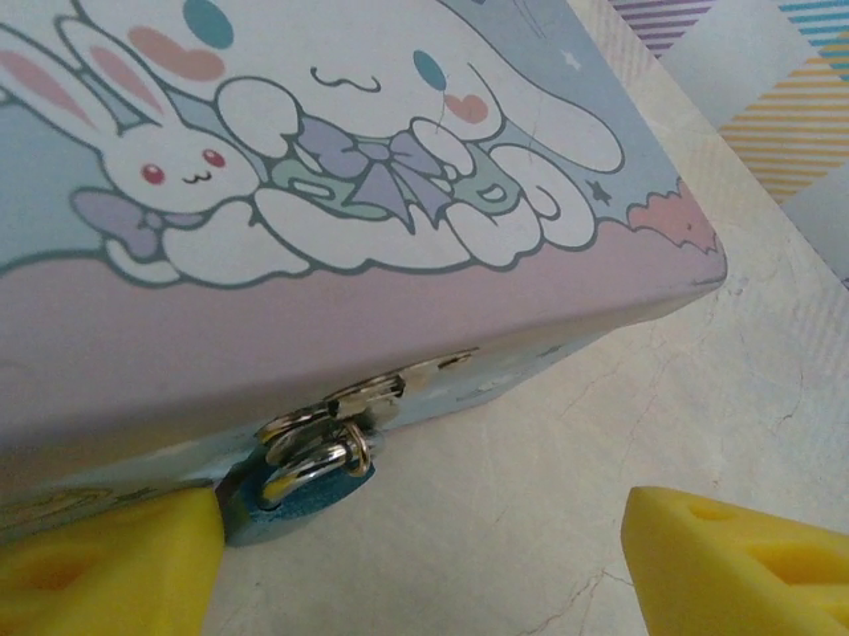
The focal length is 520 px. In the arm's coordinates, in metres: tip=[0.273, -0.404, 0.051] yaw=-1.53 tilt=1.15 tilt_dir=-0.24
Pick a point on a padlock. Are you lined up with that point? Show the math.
Padlock: at (272, 509)
Spot straight below the gripper: (347, 548)
Error right in the picture ~ -0.025 m
Error up in the picture ~ 0.000 m
Picture right, in the arm's axes = (cos(yaw), sin(yaw)) = (cos(-1.53), sin(-1.53)) = (0.041, -0.999)
Picture up, in the arm's axes = (-sin(yaw), cos(yaw)) = (0.999, 0.041)
Move = error right * picture right + error up * picture up = -0.025 * (0.041, -0.999) + 0.000 * (0.999, 0.041) = (-0.001, 0.025) m
New position = tip + move = (0.273, -0.404) + (-0.001, 0.025) = (0.272, -0.379) m
Distance to move = sqrt((-0.001)**2 + 0.025**2) = 0.025 m
Lined up (within 0.02 m)? 0.025 >= 0.02, so no
